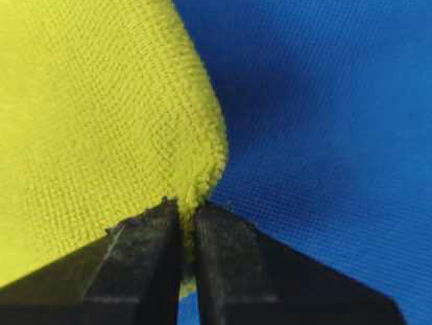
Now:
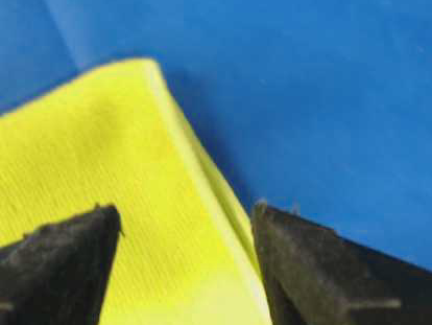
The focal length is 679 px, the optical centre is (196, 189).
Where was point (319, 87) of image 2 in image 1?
out of view
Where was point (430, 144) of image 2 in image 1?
out of view
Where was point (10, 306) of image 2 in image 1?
on the gripper
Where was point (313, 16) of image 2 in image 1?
out of view
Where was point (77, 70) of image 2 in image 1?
out of view
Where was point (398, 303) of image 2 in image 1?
on the gripper
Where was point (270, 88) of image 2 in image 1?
out of view
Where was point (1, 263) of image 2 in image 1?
on the gripper
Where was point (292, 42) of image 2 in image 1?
out of view
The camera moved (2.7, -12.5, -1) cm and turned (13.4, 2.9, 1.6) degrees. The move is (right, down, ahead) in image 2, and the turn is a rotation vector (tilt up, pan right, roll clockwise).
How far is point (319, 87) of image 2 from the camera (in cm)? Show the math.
Match in image 1: out of view, so can't triangulate
Depth ≈ 26.4 cm
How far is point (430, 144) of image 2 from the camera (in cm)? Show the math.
Match in image 1: out of view, so can't triangulate
Depth ≈ 26.0 cm
